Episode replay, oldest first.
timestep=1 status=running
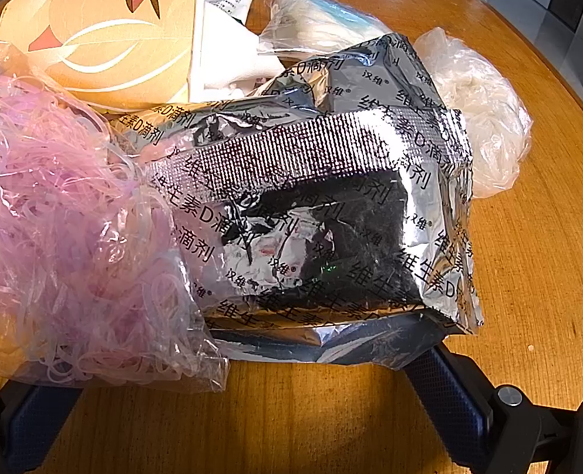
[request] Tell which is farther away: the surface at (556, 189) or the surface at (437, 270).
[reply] surface at (556, 189)
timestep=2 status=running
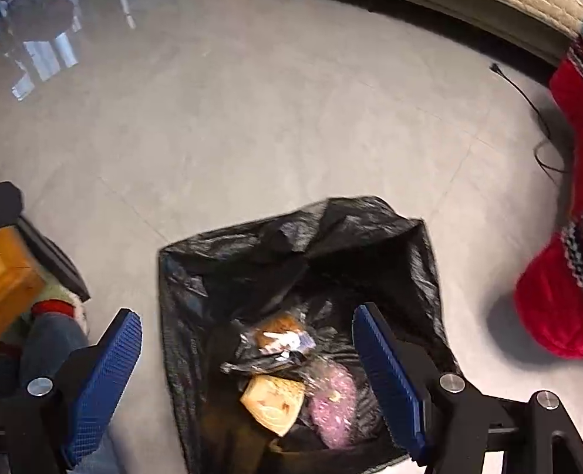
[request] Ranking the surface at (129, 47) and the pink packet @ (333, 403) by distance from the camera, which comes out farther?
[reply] surface at (129, 47)
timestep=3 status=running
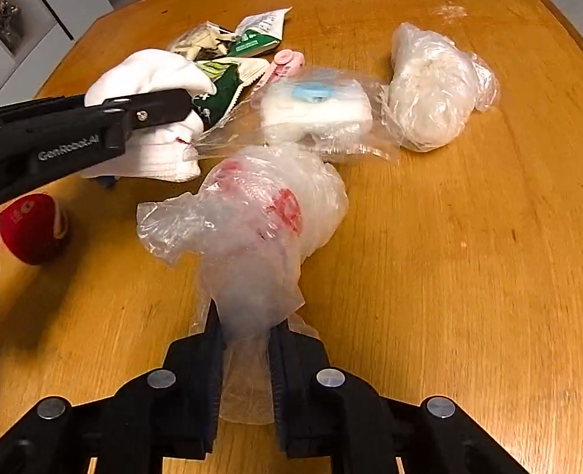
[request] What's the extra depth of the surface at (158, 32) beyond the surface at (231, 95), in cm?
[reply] 15.2
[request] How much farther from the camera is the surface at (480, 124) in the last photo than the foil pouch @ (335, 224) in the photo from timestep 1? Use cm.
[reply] 16.1
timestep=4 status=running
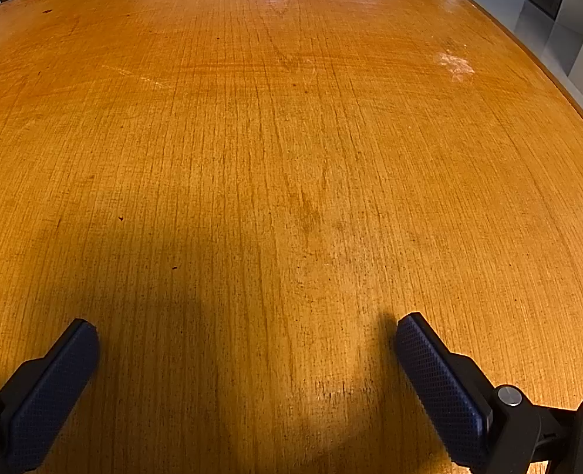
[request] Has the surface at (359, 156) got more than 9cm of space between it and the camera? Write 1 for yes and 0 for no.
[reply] 1
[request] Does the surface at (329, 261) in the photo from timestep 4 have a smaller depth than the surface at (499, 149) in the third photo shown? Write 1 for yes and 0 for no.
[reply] 1
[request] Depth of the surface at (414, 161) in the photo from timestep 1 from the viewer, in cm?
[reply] 6.6
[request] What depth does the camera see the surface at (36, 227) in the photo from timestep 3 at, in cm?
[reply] 23.8
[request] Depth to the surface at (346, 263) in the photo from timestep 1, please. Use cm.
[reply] 6.7
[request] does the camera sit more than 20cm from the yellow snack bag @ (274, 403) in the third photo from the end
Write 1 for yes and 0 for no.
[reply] 1
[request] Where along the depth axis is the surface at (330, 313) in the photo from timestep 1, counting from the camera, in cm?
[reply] 6.9
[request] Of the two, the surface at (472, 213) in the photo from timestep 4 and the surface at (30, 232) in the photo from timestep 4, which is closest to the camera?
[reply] surface at (30, 232) in the photo from timestep 4
